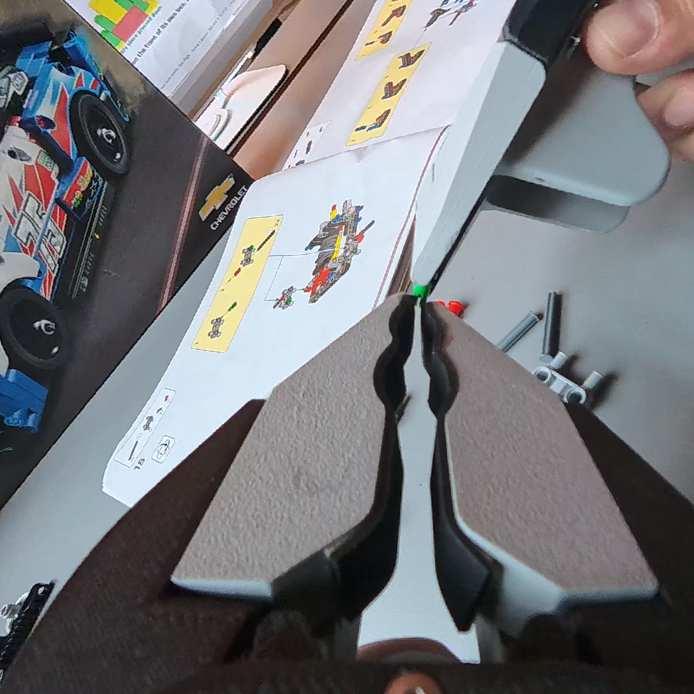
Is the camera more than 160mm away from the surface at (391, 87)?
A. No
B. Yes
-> B
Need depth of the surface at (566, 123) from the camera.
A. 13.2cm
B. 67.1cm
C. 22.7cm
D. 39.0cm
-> A
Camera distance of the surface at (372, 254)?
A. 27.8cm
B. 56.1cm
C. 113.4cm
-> A
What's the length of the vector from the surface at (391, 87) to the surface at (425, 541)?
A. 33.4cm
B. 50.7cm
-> A
